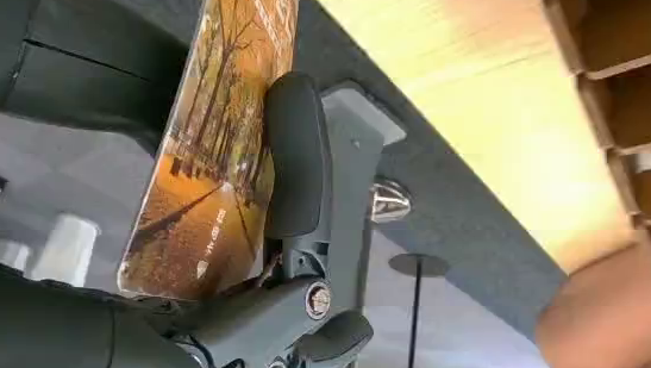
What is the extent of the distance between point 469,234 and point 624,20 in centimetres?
208.6

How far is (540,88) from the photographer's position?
0.299 meters

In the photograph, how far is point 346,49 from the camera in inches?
51.71

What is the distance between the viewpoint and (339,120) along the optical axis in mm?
1487

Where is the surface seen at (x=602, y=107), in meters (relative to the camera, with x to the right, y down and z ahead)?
(0.078, -0.021, 0.155)

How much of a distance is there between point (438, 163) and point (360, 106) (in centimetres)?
40.7

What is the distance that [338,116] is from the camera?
1.491 metres

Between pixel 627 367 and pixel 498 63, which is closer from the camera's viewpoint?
pixel 498 63

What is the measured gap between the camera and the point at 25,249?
3290 millimetres

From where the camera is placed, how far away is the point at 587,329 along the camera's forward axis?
48.5cm

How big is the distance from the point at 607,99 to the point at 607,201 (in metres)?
0.267

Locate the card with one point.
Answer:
[218,133]

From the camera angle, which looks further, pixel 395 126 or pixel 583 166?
pixel 395 126

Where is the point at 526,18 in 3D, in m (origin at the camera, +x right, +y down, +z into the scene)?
(0.095, -0.079, 0.258)

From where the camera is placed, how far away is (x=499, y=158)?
0.360 meters

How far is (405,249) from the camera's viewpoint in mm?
2402

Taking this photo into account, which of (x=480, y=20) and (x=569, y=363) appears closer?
(x=480, y=20)

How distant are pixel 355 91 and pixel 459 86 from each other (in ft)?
3.674
